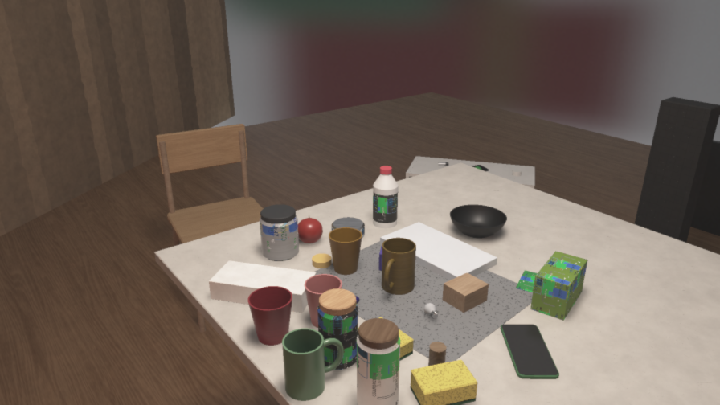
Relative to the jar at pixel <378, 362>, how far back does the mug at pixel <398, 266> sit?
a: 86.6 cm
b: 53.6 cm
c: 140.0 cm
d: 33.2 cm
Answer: d: 33.2 cm
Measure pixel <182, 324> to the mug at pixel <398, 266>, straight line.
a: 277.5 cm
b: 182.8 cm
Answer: b: 182.8 cm
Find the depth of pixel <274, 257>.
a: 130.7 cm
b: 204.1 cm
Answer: a: 130.7 cm
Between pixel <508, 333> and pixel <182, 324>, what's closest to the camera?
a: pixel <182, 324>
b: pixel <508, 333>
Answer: b: pixel <508, 333>
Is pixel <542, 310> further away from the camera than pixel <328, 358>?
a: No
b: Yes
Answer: b: Yes
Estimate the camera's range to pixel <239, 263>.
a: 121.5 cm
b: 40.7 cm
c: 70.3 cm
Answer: a: 121.5 cm
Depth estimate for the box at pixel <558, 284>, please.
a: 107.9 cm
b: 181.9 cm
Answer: a: 107.9 cm
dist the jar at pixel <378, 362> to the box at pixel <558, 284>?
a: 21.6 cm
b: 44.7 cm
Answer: b: 44.7 cm
